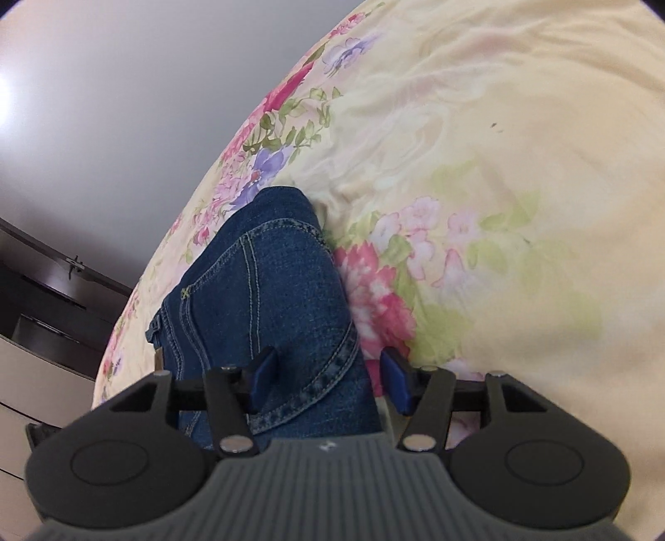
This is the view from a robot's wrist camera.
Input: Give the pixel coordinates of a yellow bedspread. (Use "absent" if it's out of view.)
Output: column 499, row 167
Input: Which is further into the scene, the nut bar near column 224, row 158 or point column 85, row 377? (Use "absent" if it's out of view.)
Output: absent
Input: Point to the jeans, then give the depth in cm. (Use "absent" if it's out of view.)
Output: column 266, row 300, 17.4 centimetres
